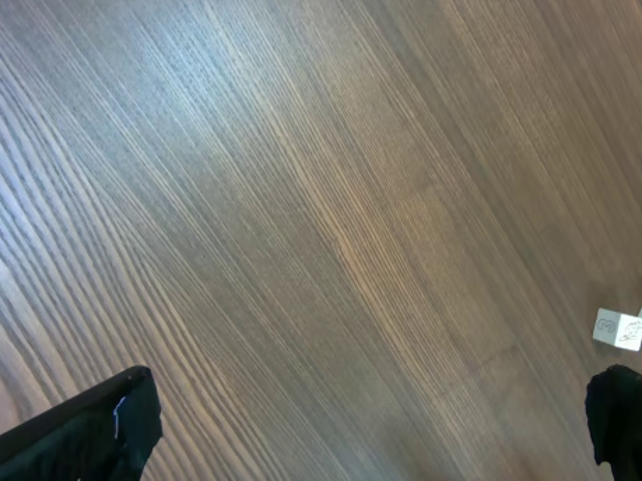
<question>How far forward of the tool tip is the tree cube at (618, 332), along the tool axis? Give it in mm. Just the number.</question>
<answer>256</answer>
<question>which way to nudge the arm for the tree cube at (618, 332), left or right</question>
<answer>right</answer>
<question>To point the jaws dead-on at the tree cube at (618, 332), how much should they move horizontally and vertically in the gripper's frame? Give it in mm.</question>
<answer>right by 214; down by 190</answer>
